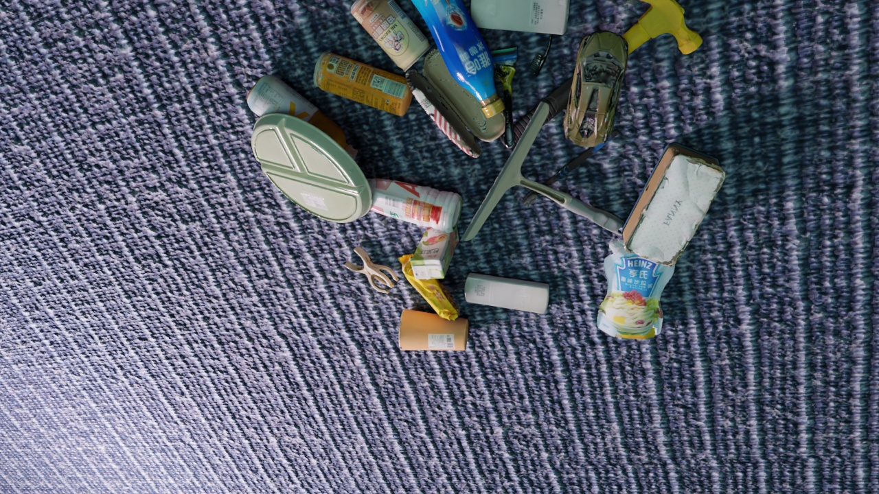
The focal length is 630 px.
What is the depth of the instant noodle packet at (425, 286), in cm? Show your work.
Edges: (401, 256), (457, 318)
True size ≈ 14.7 cm
Size in pixels = √((457 − 401)² + (318 − 256)²) = 84 px
Depth = focal length × true size ÷ size in pixels = 630 × 14.7 ÷ 84 = 110.2 cm
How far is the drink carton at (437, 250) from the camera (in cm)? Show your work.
Edges: (439, 230), (420, 279)
True size ≈ 8.9 cm
Size in pixels = √((439 − 420)² + (279 − 230)²) = 53 px
Depth = focal length × true size ÷ size in pixels = 630 × 8.9 ÷ 53 = 105.8 cm
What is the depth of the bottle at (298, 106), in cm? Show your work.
Edges: (256, 83), (355, 157)
True size ≈ 20.0 cm
Size in pixels = √((355 − 256)² + (157 − 83)²) = 124 px
Depth = focal length × true size ÷ size in pixels = 630 × 20.0 ÷ 124 = 101.6 cm
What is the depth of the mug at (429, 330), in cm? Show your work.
Edges: (399, 329), (468, 330)
True size ≈ 12.9 cm
Size in pixels = √((468 − 399)² + (330 − 329)²) = 69 px
Depth = focal length × true size ÷ size in pixels = 630 × 12.9 ÷ 69 = 117.8 cm
